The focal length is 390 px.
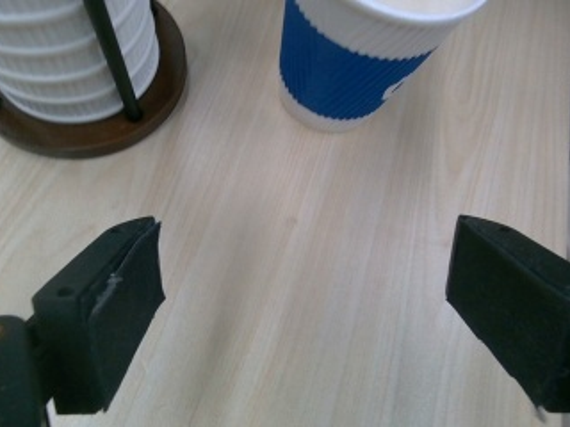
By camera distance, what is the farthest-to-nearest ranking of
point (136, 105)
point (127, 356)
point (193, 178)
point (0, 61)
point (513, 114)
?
point (513, 114) → point (193, 178) → point (136, 105) → point (0, 61) → point (127, 356)

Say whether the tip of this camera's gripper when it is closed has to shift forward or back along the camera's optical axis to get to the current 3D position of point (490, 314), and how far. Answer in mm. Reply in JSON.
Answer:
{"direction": "back", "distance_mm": 39}

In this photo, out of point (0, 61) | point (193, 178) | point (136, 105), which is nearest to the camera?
point (0, 61)

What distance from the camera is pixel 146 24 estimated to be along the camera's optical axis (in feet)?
0.535

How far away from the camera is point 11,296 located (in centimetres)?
15.9

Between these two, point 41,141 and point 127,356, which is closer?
point 127,356

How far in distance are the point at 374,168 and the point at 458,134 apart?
6.1 cm

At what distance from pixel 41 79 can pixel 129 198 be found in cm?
6.2

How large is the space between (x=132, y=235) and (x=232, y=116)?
0.443 feet

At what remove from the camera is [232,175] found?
19.6 centimetres

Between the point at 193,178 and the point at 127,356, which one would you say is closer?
the point at 127,356

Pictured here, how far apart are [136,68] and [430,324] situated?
181 millimetres

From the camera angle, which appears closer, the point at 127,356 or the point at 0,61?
the point at 127,356

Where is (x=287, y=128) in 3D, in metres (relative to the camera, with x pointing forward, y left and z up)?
(0.211, -0.001, 0.046)

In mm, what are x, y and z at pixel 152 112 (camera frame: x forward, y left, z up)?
(186, 65, 49)

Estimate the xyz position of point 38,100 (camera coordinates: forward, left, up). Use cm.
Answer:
(15.3, 10.1, 4.6)

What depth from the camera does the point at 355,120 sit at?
0.202m

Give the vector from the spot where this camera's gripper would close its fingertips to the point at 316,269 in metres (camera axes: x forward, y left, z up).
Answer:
(0.075, -0.010, -0.020)

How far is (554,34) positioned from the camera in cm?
27.8

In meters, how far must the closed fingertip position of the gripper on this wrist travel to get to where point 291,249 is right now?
0.076

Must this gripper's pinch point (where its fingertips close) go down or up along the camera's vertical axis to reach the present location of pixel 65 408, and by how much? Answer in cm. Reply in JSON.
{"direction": "down", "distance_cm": 2.7}

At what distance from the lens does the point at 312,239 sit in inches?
7.61

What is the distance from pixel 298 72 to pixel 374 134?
0.065 meters

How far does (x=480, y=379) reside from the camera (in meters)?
0.187

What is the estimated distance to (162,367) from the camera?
162 millimetres

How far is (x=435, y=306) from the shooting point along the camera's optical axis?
7.65 inches

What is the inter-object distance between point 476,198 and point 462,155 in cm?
2.7
